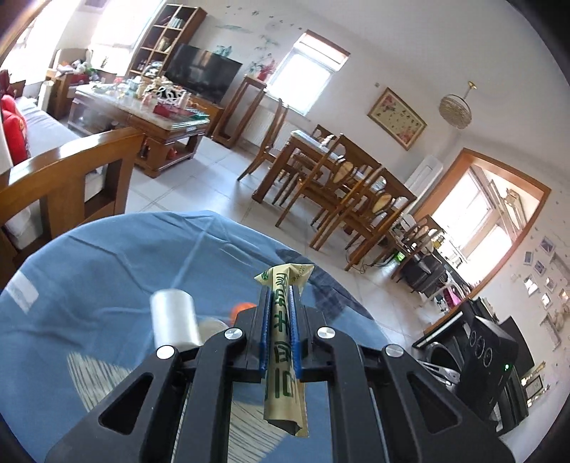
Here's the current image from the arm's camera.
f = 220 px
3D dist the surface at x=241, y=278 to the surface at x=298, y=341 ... 22 centimetres
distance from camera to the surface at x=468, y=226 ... 336 centimetres
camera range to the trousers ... no trousers in view
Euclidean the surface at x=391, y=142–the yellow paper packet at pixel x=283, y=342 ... 398 centimetres
